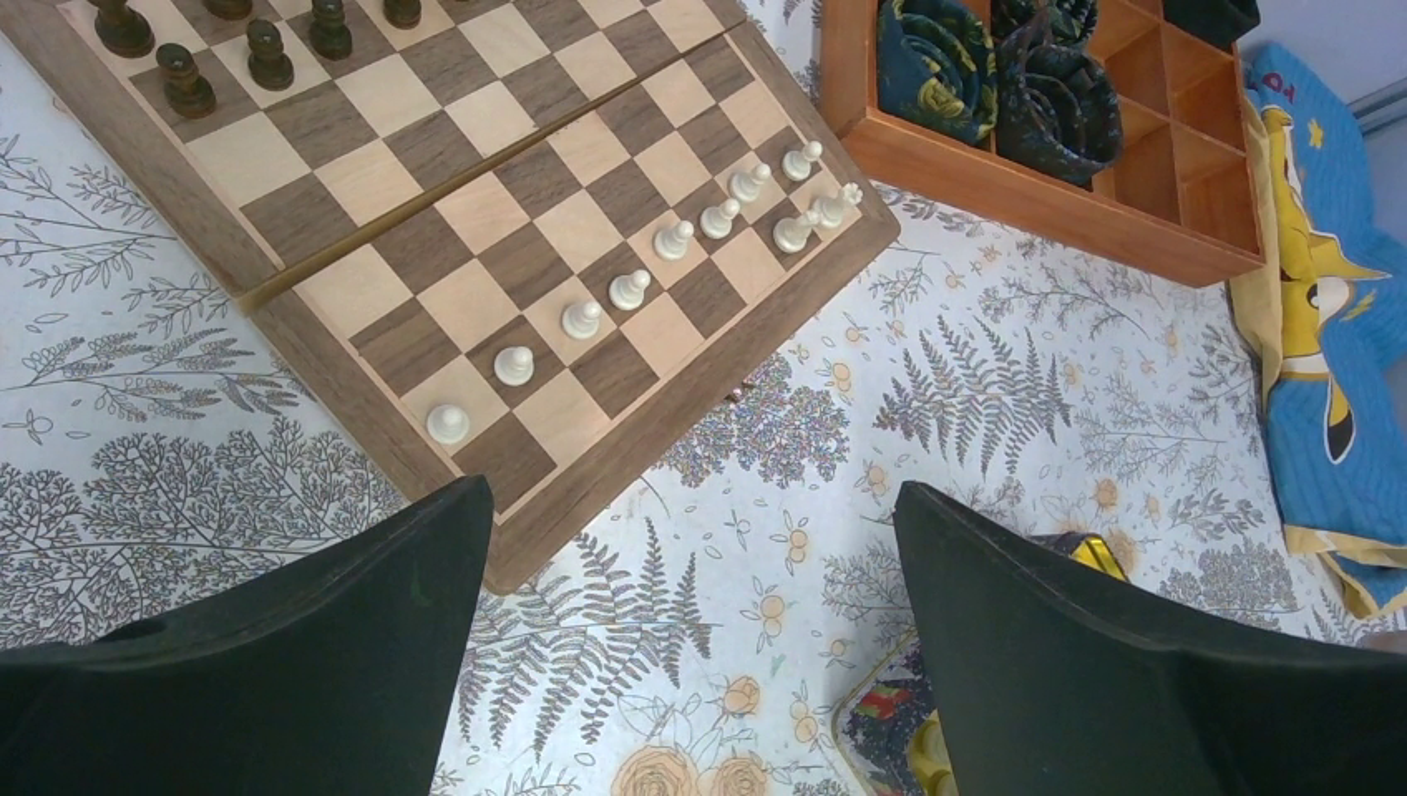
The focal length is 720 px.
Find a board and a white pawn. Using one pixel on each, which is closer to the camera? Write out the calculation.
Board: at (389, 330), depth ~ 28.0 cm
White pawn: at (715, 223), depth ~ 34.3 cm
Comparison: 28.0 < 34.3
Answer: board
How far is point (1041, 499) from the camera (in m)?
0.438
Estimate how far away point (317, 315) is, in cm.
27.0
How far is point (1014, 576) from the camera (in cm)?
9.3
